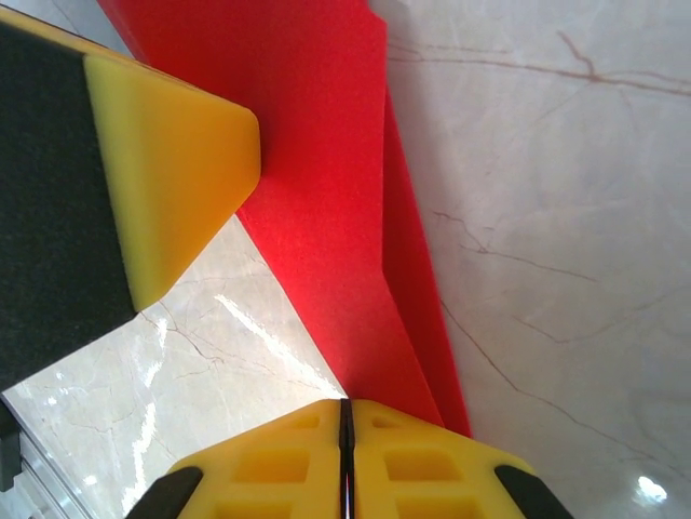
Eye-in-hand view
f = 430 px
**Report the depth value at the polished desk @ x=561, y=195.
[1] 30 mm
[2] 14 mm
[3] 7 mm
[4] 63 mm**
[4] 63 mm

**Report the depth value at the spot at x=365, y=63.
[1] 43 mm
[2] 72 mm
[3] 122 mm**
[2] 72 mm

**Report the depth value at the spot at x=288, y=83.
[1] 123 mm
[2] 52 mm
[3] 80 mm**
[3] 80 mm

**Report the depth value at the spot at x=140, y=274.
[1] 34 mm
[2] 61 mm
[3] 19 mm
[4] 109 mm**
[2] 61 mm

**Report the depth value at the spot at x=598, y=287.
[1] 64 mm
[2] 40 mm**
[1] 64 mm

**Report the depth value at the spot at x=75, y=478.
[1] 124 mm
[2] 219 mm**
[2] 219 mm

